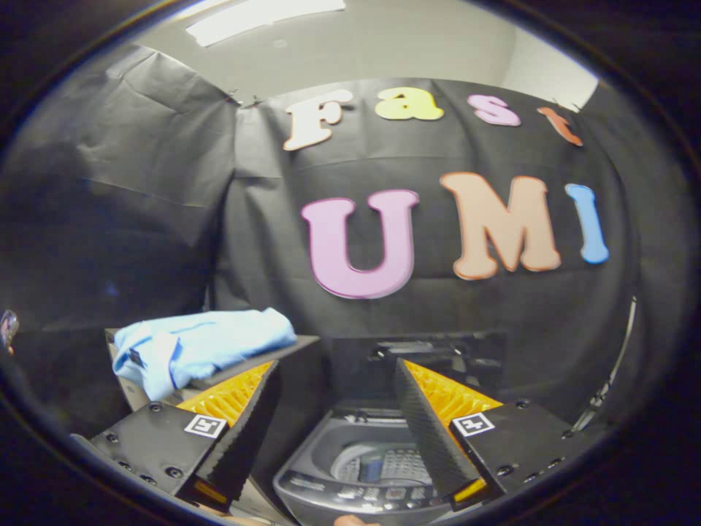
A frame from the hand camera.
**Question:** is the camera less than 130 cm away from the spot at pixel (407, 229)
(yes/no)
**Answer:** yes

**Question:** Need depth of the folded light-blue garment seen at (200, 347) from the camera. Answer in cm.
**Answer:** 22.5

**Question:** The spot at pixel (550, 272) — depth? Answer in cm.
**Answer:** 47.1

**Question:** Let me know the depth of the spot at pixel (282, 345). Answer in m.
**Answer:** 0.342

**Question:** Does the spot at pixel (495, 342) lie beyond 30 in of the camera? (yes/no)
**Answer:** no

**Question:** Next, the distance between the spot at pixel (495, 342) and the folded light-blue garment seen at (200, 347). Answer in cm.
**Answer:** 47.4

